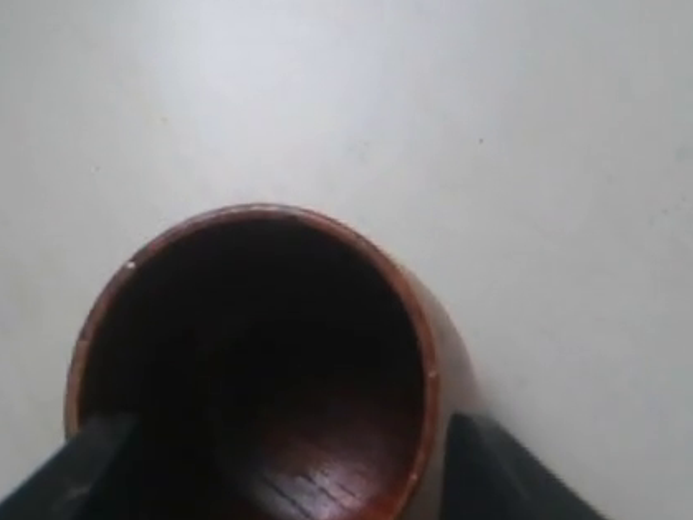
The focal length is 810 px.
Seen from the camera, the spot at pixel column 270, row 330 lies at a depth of 209 mm.
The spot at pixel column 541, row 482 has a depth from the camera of 98 mm.
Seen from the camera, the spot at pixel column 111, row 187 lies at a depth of 246 mm.
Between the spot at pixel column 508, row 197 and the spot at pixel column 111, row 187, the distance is 118 mm.
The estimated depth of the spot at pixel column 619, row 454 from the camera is 200 mm.
